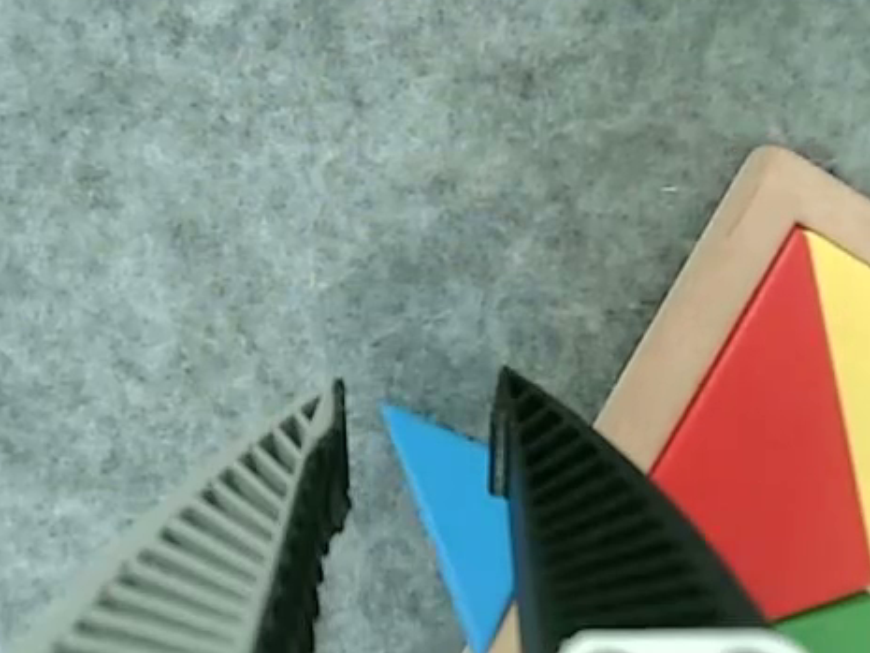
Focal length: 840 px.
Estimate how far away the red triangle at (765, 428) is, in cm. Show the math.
Actual size ≈ 3.2 cm
Edges: (667, 448), (841, 413)
Size in pixels = √((841 − 667)² + (448 − 413)²) = 177 px
Distance from the camera = focal length × actual size / size in pixels = 840 × 3.2 / 177 = 15.2 cm
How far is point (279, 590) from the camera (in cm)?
8.8
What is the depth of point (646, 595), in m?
0.085
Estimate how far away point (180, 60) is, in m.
0.140
